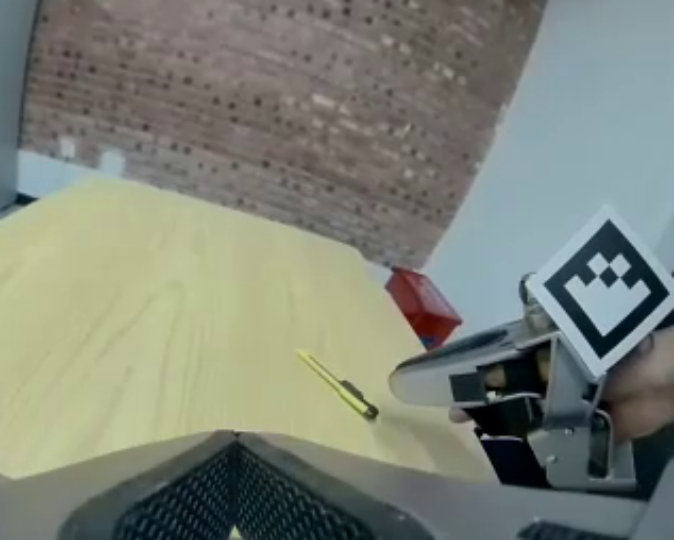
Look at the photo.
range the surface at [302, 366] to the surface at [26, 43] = 202.6cm
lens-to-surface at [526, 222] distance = 151.8cm
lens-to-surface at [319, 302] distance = 43.8cm
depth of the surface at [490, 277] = 164.1cm
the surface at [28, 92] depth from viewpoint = 106.7cm
